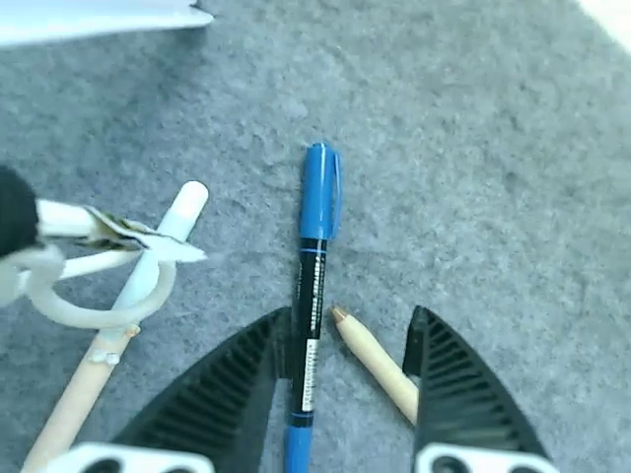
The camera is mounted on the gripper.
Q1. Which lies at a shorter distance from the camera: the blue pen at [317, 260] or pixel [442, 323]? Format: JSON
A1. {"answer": "pixel [442, 323]"}

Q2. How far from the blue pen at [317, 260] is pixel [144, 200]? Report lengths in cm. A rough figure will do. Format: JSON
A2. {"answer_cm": 8}

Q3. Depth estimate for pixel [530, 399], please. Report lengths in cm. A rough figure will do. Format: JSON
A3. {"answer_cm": 19}

